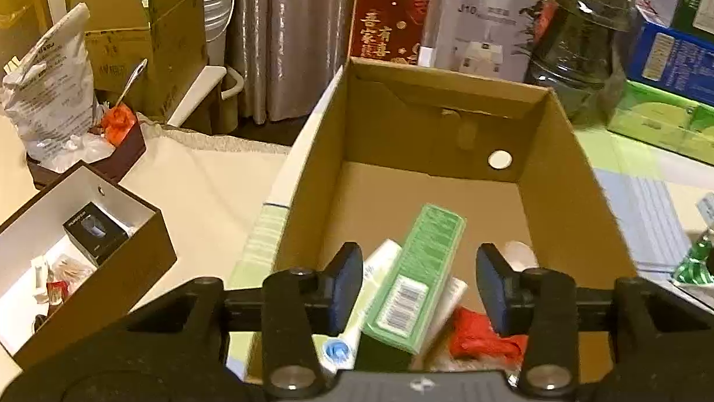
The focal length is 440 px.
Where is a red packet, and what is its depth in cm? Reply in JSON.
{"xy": [477, 336], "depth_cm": 31.1}
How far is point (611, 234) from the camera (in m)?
0.277
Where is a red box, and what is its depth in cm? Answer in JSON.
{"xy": [387, 20], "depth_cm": 57.0}
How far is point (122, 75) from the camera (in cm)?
89.5
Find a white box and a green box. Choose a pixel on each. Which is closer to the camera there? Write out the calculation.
White box: at (489, 20), depth ≈ 56.9 cm
Green box: at (425, 272), depth ≈ 24.2 cm
Compare the depths: 24.2 < 56.9
Answer: green box
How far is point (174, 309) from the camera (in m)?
0.079
